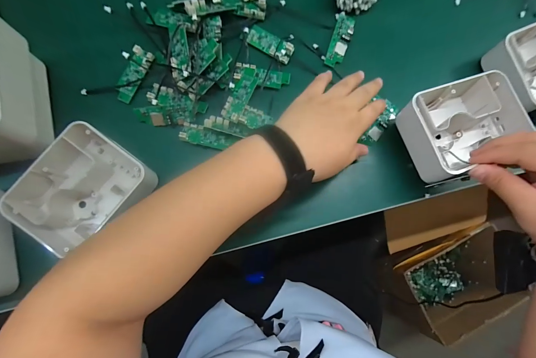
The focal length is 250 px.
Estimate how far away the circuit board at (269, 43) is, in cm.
32.7
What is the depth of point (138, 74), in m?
0.313
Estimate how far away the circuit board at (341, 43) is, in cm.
33.8
